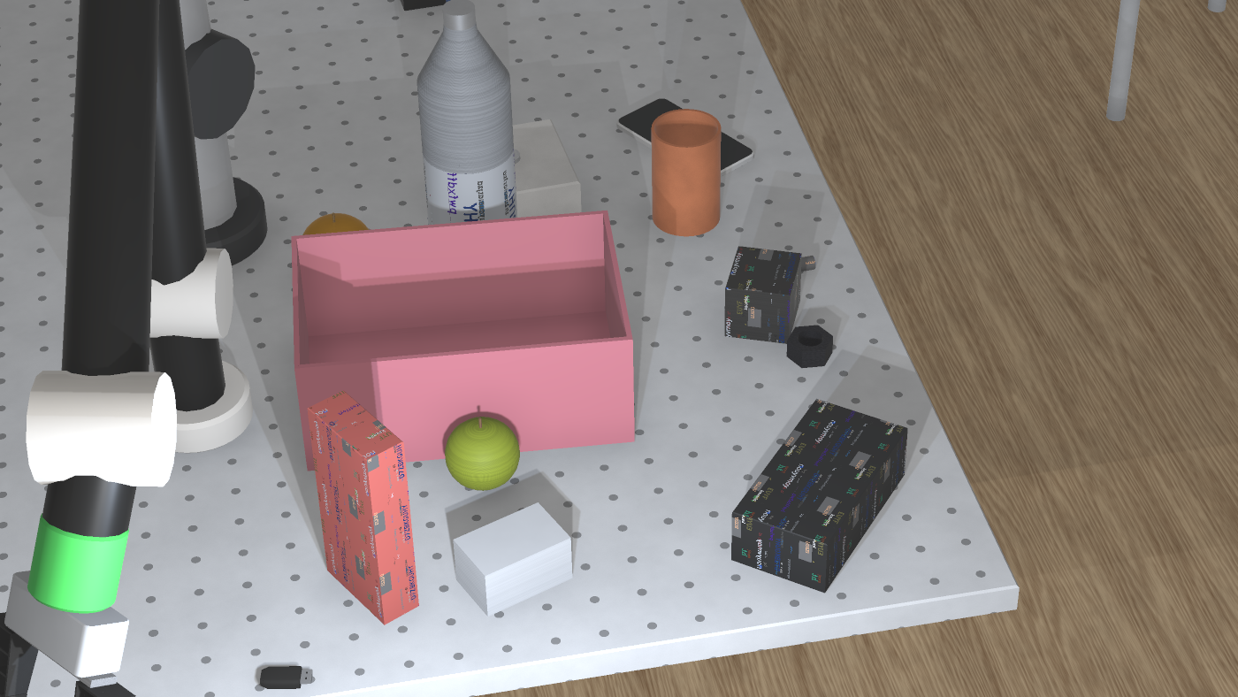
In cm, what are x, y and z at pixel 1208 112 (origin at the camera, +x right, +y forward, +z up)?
(90.0, 377.7, 36.0)

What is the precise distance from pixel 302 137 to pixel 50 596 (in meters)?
1.018

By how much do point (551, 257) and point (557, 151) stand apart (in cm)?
21.2

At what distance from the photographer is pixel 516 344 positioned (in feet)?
7.821

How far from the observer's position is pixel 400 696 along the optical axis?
6.718 feet

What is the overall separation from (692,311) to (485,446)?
32.9cm

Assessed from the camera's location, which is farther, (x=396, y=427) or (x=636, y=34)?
(x=636, y=34)

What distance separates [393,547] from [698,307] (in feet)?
1.663

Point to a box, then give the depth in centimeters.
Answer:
(819, 495), 212.6 centimeters

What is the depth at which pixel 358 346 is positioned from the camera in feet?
7.828

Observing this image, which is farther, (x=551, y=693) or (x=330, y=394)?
(x=551, y=693)

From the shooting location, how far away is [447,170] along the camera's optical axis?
2.346m

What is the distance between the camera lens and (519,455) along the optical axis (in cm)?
221.5

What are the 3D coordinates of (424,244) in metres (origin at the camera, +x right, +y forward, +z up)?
(-0.185, 2.348, 0.099)

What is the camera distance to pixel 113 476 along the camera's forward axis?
67.69 inches

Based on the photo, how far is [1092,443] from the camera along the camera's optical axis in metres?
3.180

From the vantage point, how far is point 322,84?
108.65 inches

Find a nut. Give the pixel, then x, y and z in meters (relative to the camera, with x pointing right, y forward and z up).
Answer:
(809,346), at (0.181, 2.346, 0.002)

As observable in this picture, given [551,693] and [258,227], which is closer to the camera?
[258,227]
